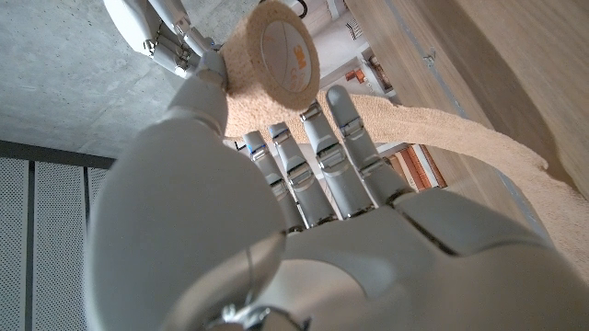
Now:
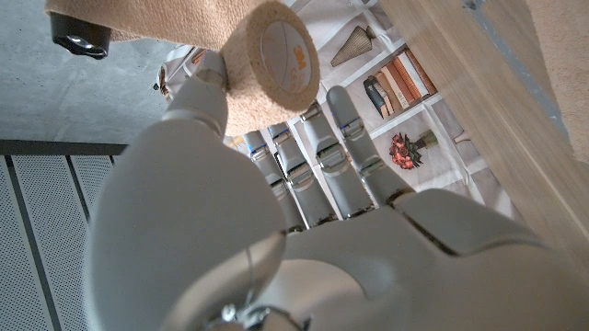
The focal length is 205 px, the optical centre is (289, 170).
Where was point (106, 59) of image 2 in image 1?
[144, 92]
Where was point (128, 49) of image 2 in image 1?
[166, 86]
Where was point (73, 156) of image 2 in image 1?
[90, 168]
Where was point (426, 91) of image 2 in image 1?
[434, 184]
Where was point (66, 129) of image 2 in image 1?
[91, 142]
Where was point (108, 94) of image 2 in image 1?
[138, 119]
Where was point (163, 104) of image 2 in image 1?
hidden
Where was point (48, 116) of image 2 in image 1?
[79, 130]
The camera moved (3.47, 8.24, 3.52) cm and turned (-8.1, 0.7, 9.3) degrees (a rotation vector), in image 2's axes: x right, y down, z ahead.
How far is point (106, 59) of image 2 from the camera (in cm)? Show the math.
Same point in image 1: (144, 92)
Lens distortion: small, but non-square pixels can throw off triangulation
Estimated depth ≈ 90.3 cm
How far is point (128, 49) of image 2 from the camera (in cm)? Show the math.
Same point in image 1: (166, 86)
Lens distortion: small, but non-square pixels can throw off triangulation
Estimated depth ≈ 91.3 cm
